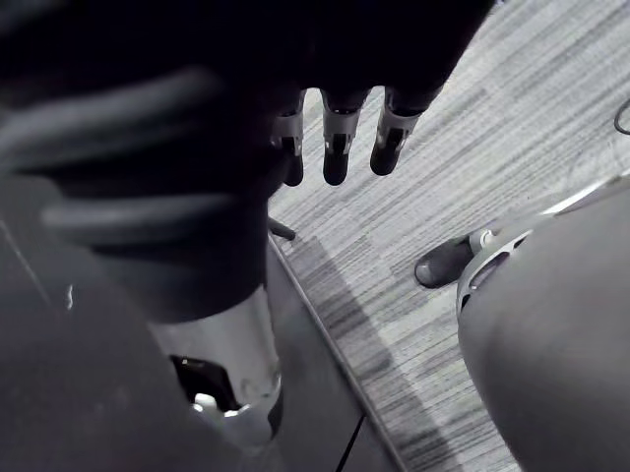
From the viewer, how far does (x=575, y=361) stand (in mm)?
125

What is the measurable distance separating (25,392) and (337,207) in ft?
1.96

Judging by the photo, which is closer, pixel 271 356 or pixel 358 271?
pixel 271 356

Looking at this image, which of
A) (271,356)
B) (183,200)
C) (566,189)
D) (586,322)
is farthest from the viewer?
(566,189)

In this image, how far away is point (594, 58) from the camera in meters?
0.53

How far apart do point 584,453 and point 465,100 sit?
25.45 inches

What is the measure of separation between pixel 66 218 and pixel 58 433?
0.393ft

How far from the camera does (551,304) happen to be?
15.7 cm

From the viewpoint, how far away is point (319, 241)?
2.235ft

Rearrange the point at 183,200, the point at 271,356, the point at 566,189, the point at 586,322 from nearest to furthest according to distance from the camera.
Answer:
the point at 183,200 → the point at 271,356 → the point at 586,322 → the point at 566,189

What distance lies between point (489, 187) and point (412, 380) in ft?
1.32

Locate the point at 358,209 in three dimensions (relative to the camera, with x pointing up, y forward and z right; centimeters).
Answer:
(8.2, 65.2, 11.3)

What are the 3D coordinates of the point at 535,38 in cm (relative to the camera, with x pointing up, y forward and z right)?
(40.3, 56.6, 44.2)

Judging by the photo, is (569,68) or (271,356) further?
(569,68)

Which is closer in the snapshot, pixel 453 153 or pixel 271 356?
pixel 271 356

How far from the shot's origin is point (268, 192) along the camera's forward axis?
0.07 metres

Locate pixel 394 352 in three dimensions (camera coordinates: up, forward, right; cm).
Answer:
(-21.4, 60.4, 17.7)

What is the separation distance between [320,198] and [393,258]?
214mm

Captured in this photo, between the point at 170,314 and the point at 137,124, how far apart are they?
1.89 inches

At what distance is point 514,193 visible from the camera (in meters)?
0.56

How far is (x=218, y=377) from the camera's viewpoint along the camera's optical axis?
8.9cm

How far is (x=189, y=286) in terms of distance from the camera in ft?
0.23

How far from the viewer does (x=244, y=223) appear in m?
0.07
